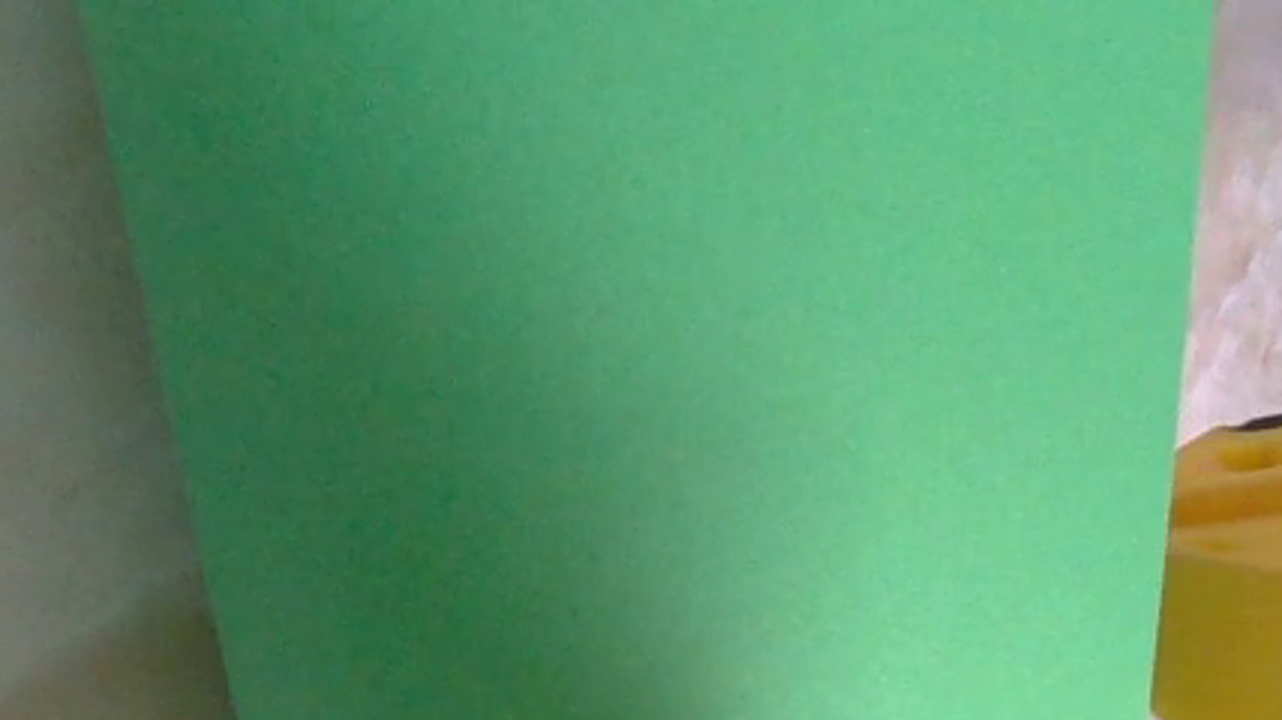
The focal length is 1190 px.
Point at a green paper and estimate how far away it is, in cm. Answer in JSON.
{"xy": [656, 178], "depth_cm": 7.8}
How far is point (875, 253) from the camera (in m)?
0.087
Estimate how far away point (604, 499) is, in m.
0.083
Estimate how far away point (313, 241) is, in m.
0.073
